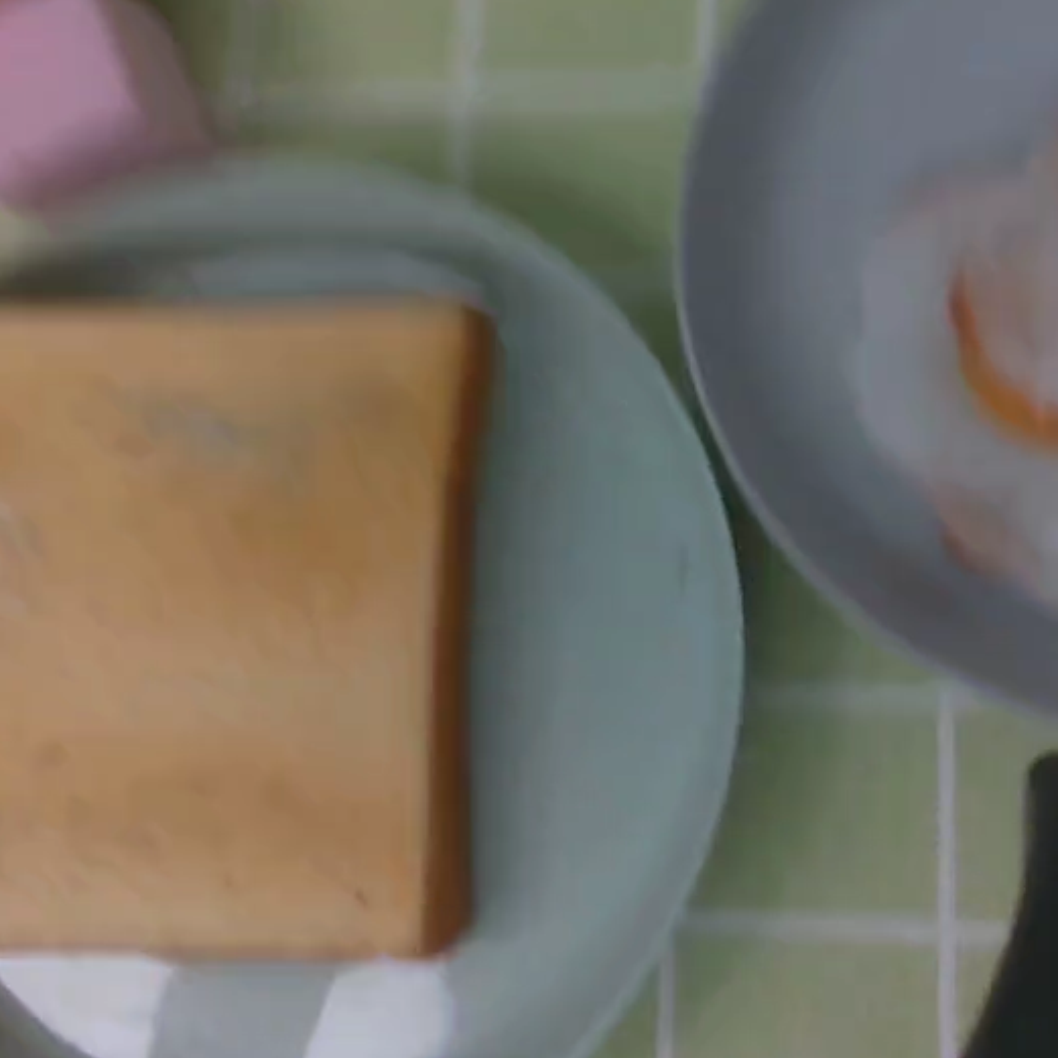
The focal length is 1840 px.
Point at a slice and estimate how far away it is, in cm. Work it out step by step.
Location: (139, 713)
Endpoints: (143, 950), (146, 311)
Size in the image = sqrt((146 - 143)**2 + (950 - 311)**2) = 639 px
Physical size ~ 11.1 cm
Depth = focal length * physical size / size in the image = 1840 * 11.1 / 639 = 32.0 cm
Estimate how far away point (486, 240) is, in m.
0.332
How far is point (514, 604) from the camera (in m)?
0.330
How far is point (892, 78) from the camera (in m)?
0.335
